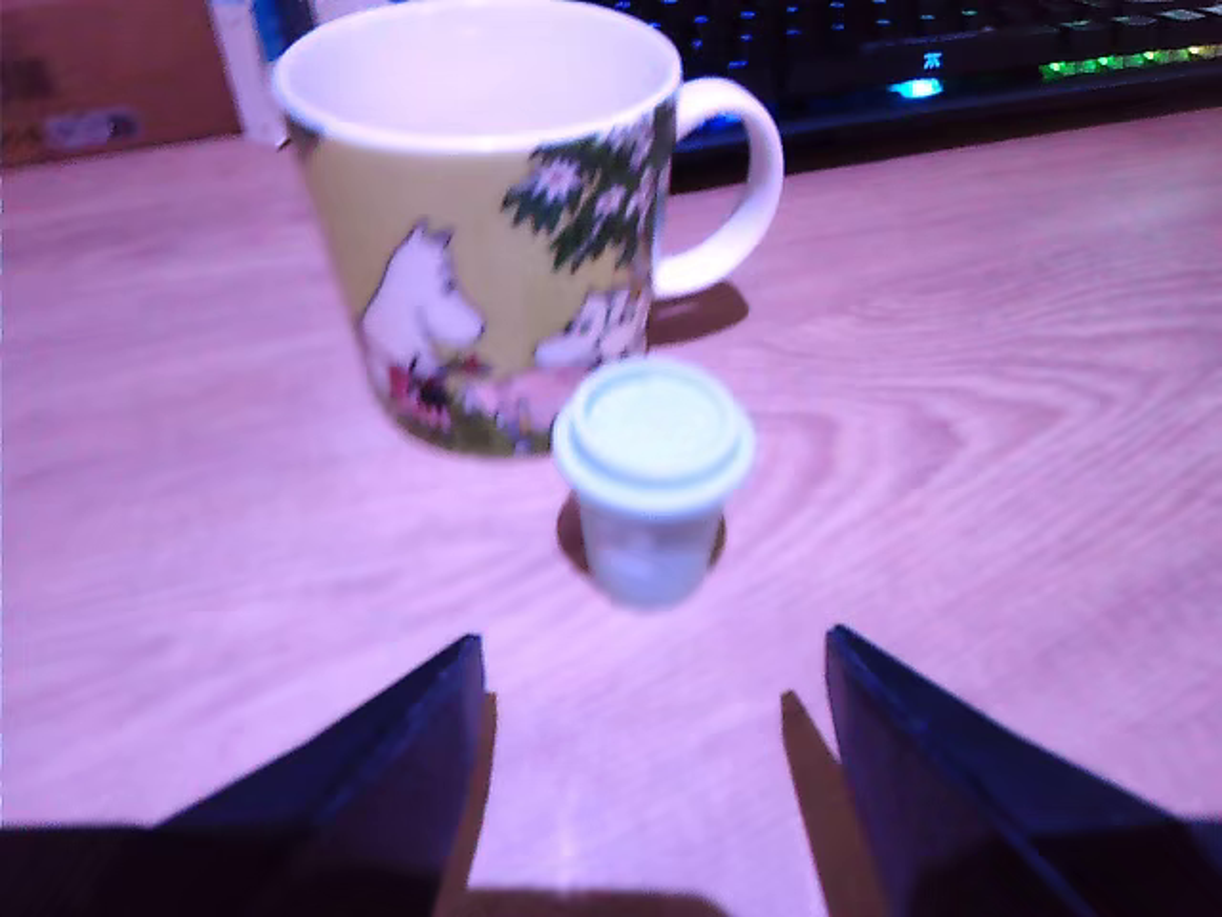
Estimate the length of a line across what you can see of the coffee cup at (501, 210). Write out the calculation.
Physical size ≈ 10.2 cm
Edge pixels: (334, 274), (765, 112)
Apparent size = sqrt((765 - 334)^2 + (274 - 112)^2) = 460 px
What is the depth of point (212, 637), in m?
0.168
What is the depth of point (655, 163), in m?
0.171
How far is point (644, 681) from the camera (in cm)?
16.2
